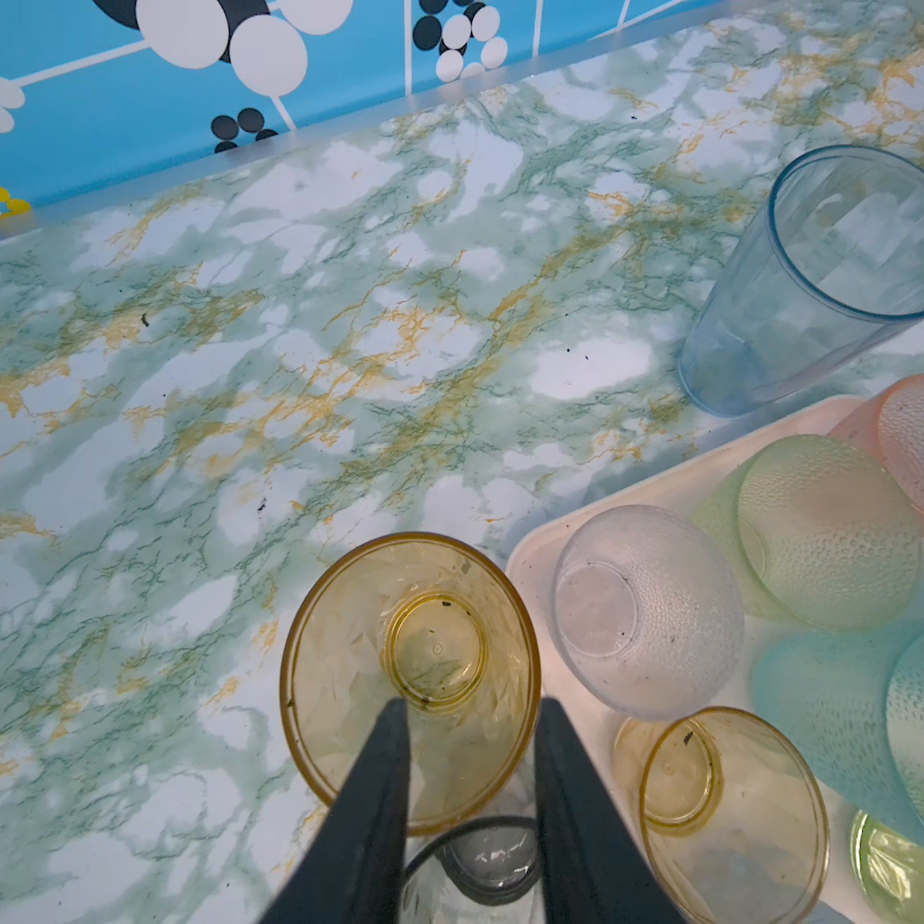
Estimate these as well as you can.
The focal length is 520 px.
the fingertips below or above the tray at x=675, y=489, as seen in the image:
below
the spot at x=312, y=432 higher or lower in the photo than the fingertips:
higher
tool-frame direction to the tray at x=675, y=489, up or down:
down
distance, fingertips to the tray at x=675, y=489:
10.2 in
